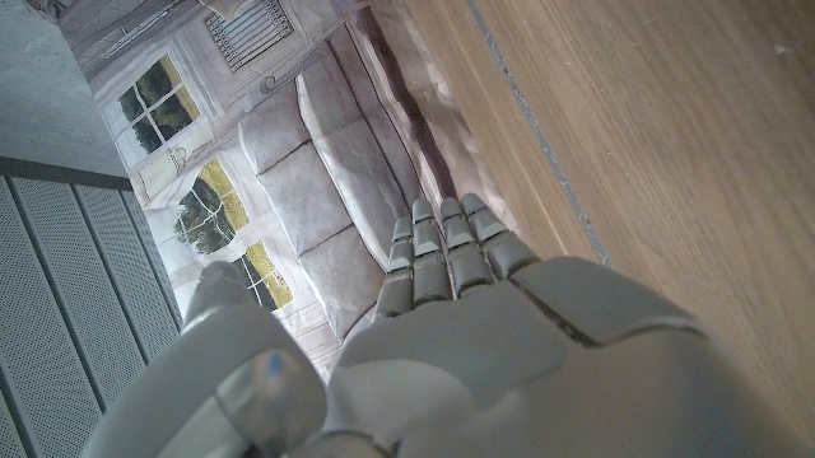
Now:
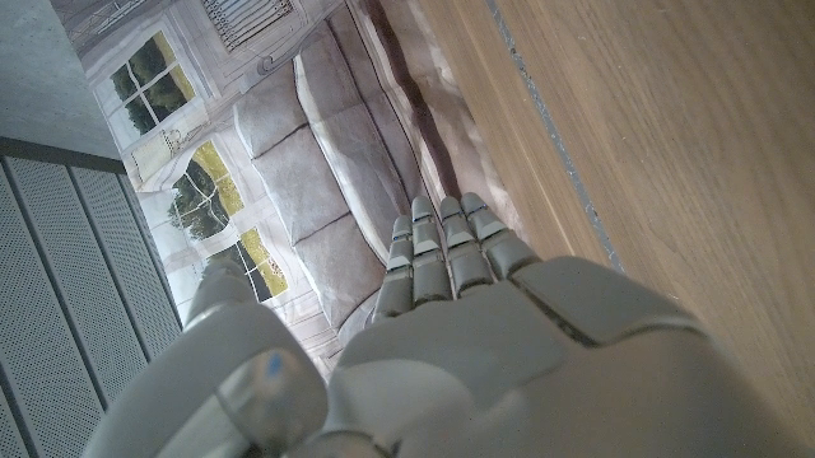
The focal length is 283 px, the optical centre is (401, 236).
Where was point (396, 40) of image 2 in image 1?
[394, 58]
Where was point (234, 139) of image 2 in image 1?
[239, 156]
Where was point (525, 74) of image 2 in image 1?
[517, 92]
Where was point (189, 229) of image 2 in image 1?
[195, 244]
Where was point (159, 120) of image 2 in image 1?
[166, 139]
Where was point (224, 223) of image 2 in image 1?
[230, 237]
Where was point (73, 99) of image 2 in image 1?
[78, 120]
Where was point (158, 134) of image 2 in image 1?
[164, 152]
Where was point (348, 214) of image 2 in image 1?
[351, 225]
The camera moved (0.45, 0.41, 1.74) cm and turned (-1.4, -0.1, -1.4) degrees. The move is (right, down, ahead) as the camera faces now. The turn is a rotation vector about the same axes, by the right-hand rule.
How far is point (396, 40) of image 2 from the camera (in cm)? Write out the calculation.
Match in image 1: (394, 58)
Lens distortion: small, but non-square pixels can throw off triangulation
Depth by eye ~ 59.1 cm
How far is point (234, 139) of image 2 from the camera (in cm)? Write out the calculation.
Match in image 1: (239, 156)
Lens distortion: small
Corrected for the turn = (239, 156) rotated by (1.4, 0.1, 1.4) degrees = (241, 145)
Parallax in x = 241 - 234 = 7 px, too small to triangulate
Depth by eye ~ 59.4 cm
